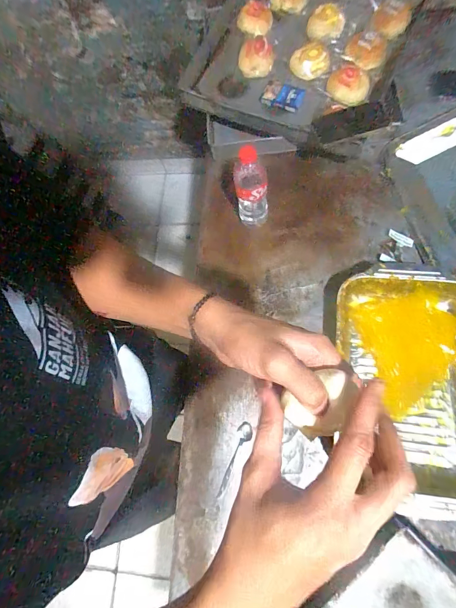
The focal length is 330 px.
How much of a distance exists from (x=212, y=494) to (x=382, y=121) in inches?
32.97

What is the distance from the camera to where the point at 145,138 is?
1431 mm

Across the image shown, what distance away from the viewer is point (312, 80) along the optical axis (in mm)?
796

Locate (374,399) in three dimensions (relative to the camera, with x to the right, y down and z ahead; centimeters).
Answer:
(10.2, 6.7, 22.8)

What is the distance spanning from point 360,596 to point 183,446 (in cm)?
37.9

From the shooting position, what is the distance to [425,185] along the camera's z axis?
73.9cm

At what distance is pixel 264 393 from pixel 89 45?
4.497 feet

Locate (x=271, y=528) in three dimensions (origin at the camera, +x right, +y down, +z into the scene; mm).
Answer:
(29, 146, 215)

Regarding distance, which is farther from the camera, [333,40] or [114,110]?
[114,110]

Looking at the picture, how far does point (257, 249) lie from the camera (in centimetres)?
75.8

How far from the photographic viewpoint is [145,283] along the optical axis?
35.0cm

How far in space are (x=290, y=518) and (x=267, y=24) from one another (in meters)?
1.10

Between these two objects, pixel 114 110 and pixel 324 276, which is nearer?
pixel 324 276

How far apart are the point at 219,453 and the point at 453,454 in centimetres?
44.8

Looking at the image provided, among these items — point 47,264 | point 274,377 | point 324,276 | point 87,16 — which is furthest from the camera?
point 87,16

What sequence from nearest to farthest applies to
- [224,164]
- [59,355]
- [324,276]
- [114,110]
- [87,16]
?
1. [59,355]
2. [324,276]
3. [224,164]
4. [87,16]
5. [114,110]

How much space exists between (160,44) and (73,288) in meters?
1.11

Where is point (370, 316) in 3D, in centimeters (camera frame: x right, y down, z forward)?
(29.4, 2.6, 66.9)

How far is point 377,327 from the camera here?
65.8cm

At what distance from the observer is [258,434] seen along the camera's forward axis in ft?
0.84

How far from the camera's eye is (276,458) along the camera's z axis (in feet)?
0.80

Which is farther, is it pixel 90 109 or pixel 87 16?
pixel 90 109

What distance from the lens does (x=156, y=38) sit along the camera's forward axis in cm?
107.1
